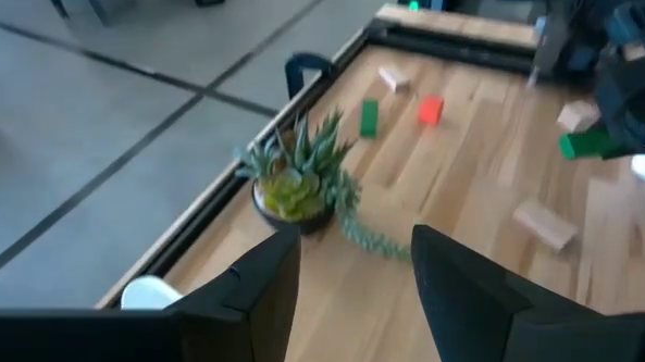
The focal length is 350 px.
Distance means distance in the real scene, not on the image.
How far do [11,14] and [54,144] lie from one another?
234.4 centimetres

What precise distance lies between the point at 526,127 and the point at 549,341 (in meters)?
0.545

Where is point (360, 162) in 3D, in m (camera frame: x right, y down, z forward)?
(0.054, -0.026, 0.497)

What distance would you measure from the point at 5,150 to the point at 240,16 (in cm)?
196.1

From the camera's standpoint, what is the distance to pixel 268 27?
2.883 meters

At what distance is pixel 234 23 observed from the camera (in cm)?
298.0

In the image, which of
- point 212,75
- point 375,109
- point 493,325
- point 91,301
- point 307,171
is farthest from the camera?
point 212,75

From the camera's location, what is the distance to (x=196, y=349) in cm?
4.0

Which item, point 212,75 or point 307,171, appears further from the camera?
point 212,75

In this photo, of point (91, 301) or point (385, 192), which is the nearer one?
point (385, 192)

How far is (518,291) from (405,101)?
21.51 inches

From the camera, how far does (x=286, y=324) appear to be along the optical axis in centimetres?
8.6

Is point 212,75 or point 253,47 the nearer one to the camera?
point 212,75

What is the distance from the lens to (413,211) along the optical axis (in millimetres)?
435

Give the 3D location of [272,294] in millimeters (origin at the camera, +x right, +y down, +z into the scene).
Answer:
(-10, 23, 71)

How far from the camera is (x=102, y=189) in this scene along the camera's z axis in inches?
71.54

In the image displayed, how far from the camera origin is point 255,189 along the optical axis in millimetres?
403

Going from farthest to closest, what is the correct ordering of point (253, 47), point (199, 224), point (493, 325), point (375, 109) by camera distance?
point (253, 47), point (375, 109), point (199, 224), point (493, 325)

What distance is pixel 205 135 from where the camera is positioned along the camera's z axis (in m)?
2.036

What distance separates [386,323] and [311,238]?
12.9cm

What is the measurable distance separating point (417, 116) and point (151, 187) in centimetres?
161.4

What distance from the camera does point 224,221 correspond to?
0.452 m

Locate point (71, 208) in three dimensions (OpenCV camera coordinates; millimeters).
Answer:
(-1242, 135, 1751)
